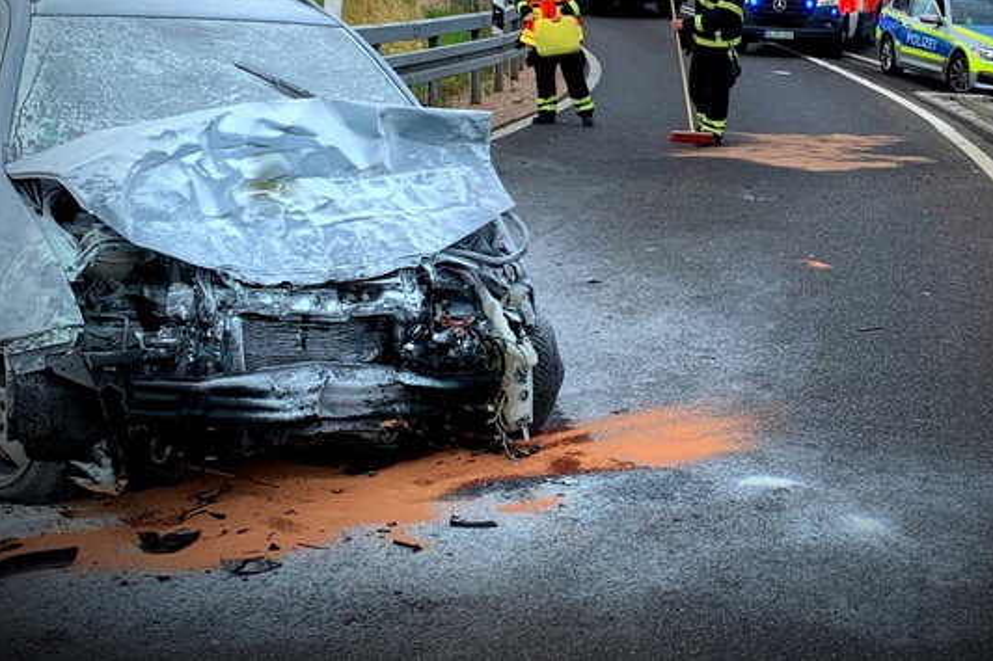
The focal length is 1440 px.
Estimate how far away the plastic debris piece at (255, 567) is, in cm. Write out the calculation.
Opposite edges: (223, 569), (281, 564)
Real size ≈ 18.0 cm
Size in pixels = √((281 − 223)² + (569 − 564)²) = 58 px
Depth = focal length × real size ÷ size in pixels = 1440 × 18.0 ÷ 58 = 446.9 cm
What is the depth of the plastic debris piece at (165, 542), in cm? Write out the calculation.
Opposite edges: (138, 540), (199, 538)
Real size ≈ 19.6 cm
Size in pixels = √((199 − 138)² + (540 − 538)²) = 61 px
Depth = focal length × real size ÷ size in pixels = 1440 × 19.6 ÷ 61 = 462.7 cm
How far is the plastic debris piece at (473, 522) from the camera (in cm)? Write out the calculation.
Opposite edges: (449, 520), (497, 526)
Real size ≈ 16.2 cm
Size in pixels = √((497 − 449)² + (526 − 520)²) = 48 px
Depth = focal length × real size ÷ size in pixels = 1440 × 16.2 ÷ 48 = 486.0 cm
